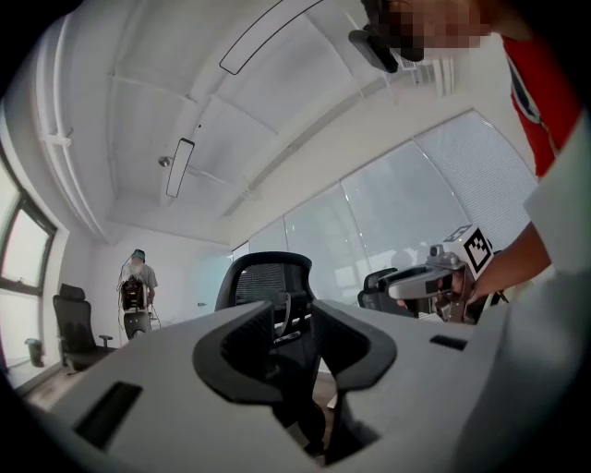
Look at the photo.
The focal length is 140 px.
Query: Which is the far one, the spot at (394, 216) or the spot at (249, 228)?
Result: The spot at (249, 228).
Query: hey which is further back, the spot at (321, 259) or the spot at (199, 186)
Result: The spot at (199, 186).
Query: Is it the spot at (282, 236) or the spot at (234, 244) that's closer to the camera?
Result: The spot at (282, 236).
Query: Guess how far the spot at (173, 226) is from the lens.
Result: 2.80 m.
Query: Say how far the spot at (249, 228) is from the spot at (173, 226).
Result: 1.98 m.
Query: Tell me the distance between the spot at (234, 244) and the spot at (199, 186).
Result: 1.72 m.
